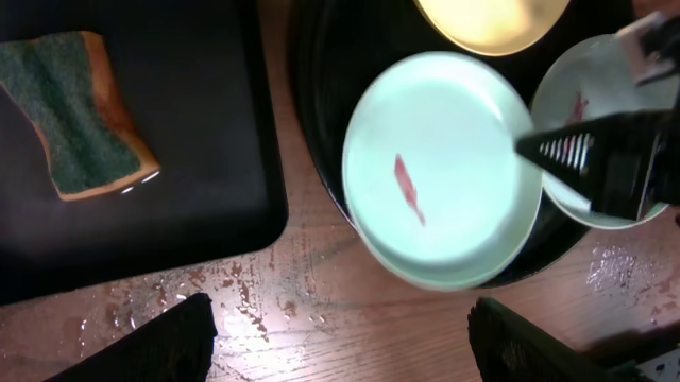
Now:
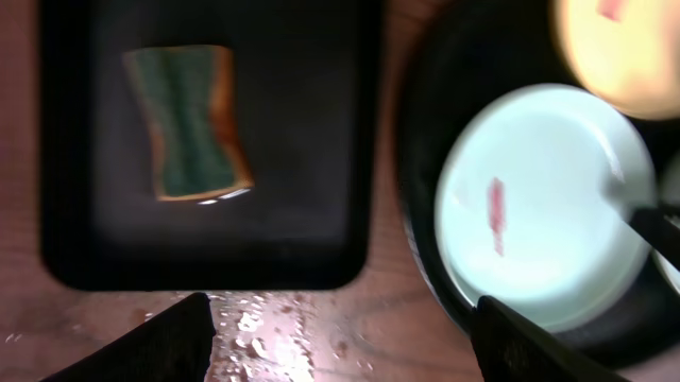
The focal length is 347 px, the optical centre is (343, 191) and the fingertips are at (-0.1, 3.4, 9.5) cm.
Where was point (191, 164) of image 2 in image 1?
[85, 157]
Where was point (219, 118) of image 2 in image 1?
[104, 104]
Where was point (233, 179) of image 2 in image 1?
[137, 164]
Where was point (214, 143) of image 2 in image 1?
[105, 131]
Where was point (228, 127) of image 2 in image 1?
[118, 113]
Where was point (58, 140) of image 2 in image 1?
out of view
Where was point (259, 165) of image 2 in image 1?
[162, 145]
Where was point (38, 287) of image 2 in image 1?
out of view
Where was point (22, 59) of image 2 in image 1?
out of view
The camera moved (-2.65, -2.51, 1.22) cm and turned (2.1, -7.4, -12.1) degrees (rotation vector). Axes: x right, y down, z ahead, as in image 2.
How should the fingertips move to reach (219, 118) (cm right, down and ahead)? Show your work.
Same point in image 1: (104, 104)
Lens distortion: small
Corrected for the turn = (104, 104) rotated by (-2.1, 7.4, 12.1) degrees = (186, 83)
Shift in y = 83 - 118 = -35 px
Pixels from centre = 83 - 191 = -108 px
Depth = (focal length · move down - pixels from centre · move ahead) / shift = (347 · (-2.51) - (-108) · 1.22) / (-35) = (-870.97 - (-131.76)) / (-35) = -739.21 / (-35) = 21.1 cm
Right of the camera = (x - centre x) · depth / focal length = (219 - 343) · 21.1 / 347 = -7.5 cm
Down from the camera = (y - centre y) · depth / focal length = (118 - 191) · 21.1 / 347 = -4.4 cm
From the fingertips = (right, down, depth) - fingertips = (-7.5, -4.4, 21.1) - (-0.1, 3.4, 9.5) = (-7.4, -7.8, 11.6) cm
Between the fingers? no
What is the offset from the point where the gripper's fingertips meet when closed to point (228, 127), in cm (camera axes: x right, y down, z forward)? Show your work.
Same point in image 1: (118, 113)
Lens distortion: small
Corrected for the turn = (118, 113) rotated by (-2.1, 7.4, 12.1) degrees = (196, 94)
Shift in y = 94 - 127 = -33 px
Pixels from centre = 94 - 191 = -97 px
Depth = (focal length · move down - pixels from centre · move ahead) / shift = (347 · (-2.51) - (-97) · 1.22) / (-33) = (-870.97 - (-118.34)) / (-33) = -752.63 / (-33) = 22.8 cm
Right of the camera = (x - centre x) · depth / focal length = (228 - 343) · 22.8 / 347 = -7.6 cm
Down from the camera = (y - centre y) · depth / focal length = (127 - 191) · 22.8 / 347 = -4.2 cm
From the fingertips = (right, down, depth) - fingertips = (-7.6, -4.2, 22.8) - (-0.1, 3.4, 9.5) = (-7.5, -7.6, 13.3) cm
Between the fingers? no
